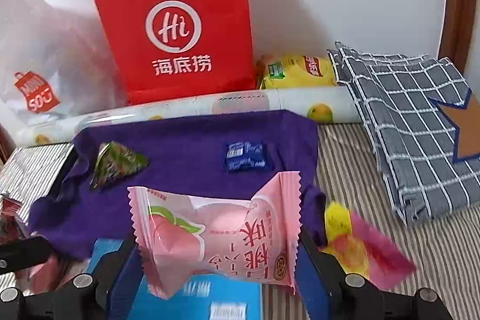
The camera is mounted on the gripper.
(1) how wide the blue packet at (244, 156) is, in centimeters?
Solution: approximately 5.3cm
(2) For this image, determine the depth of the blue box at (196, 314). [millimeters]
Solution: approximately 172mm
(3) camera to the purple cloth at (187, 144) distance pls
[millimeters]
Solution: approximately 388mm
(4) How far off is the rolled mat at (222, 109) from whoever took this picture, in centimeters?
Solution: approximately 38.3cm
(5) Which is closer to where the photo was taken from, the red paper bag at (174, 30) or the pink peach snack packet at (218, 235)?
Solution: the pink peach snack packet
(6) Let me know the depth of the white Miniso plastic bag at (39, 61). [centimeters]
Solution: approximately 35.2cm
